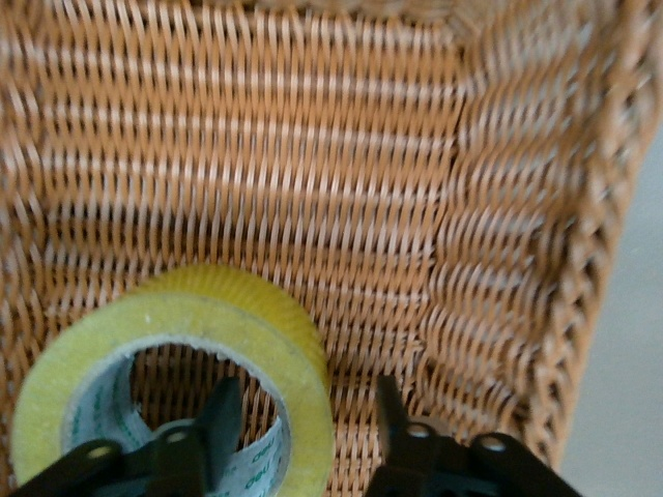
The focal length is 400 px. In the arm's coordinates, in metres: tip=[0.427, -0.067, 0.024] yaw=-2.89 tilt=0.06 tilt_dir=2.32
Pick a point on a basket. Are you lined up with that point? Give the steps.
Basket: at (420, 165)
Going straight down, the gripper lands at: (307, 395)
Error right in the picture ≈ 0.049 m
Error up in the picture ≈ 0.094 m
Picture right, in the arm's axes = (cos(yaw), sin(yaw)) = (cos(-2.89), sin(-2.89)) = (-0.969, -0.249)
Picture up, in the arm's axes = (-sin(yaw), cos(yaw)) = (0.249, -0.969)
Move = error right * picture right + error up * picture up = 0.049 * (-0.969, -0.249) + 0.094 * (0.249, -0.969) = (-0.024, -0.103) m
Target = tip + move = (0.427, -0.067) + (-0.024, -0.103) = (0.403, -0.170) m
Distance to move = sqrt((-0.024)^2 + (-0.103)^2) = 0.106 m
Lined up (within 0.02 m)? 0.106 >= 0.02, so no
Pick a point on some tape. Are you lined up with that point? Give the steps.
Tape: at (218, 310)
Going straight down, the gripper lands at: (307, 395)
Error right in the picture ≈ -0.027 m
Error up in the picture ≈ 0.046 m
Picture right, in the arm's axes = (cos(yaw), sin(yaw)) = (cos(-2.89), sin(-2.89)) = (-0.969, -0.249)
Picture up, in the arm's axes = (-sin(yaw), cos(yaw)) = (0.249, -0.969)
Move = error right * picture right + error up * picture up = -0.027 * (-0.969, -0.249) + 0.046 * (0.249, -0.969) = (0.038, -0.038) m
Target = tip + move = (0.427, -0.067) + (0.038, -0.038) = (0.465, -0.105) m
Distance to move = sqrt(0.038^2 + (-0.038)^2) = 0.054 m
Lined up (within 0.02 m)? 0.054 >= 0.02, so no
